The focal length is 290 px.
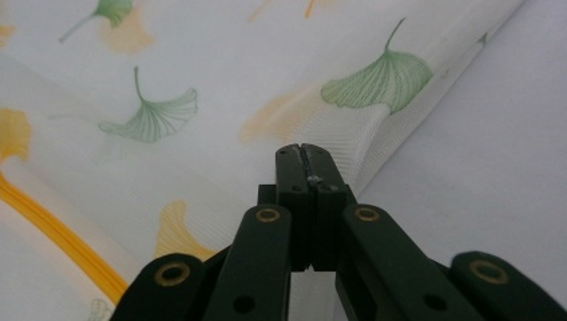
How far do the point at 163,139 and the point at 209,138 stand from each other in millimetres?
28

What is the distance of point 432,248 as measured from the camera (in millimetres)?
117

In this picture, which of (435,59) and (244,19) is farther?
(244,19)

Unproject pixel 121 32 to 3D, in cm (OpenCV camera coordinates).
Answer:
(-11.3, -8.9, 20.1)

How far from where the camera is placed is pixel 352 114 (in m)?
0.131

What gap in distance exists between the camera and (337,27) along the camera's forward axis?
0.166 metres

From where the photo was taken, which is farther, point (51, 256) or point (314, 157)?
point (51, 256)

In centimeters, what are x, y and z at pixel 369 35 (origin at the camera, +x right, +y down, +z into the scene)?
(4.7, -6.7, 15.7)

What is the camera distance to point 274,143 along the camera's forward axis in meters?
0.141

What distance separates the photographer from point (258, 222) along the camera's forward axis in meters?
0.069

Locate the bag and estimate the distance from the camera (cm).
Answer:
(201,80), 17.1 cm

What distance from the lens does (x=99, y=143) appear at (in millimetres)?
171

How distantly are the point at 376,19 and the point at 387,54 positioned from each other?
0.104 ft

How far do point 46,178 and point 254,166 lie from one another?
0.130 meters

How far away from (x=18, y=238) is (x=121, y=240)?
66mm

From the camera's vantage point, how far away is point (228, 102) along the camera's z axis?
0.530ft

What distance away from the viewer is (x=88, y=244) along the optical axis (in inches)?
5.87

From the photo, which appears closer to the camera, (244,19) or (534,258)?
(534,258)
